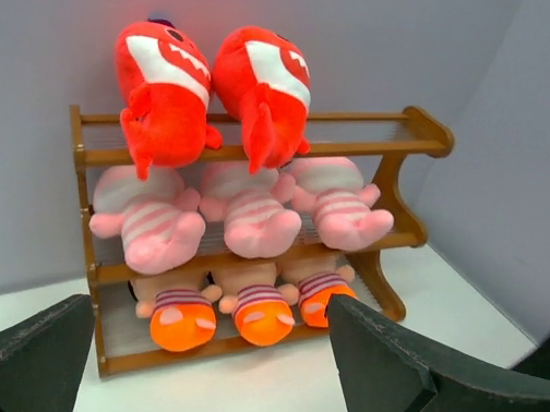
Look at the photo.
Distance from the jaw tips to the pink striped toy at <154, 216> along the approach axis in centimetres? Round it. Approximately 27 cm
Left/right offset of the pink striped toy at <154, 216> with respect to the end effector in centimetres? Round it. Left by 8 cm
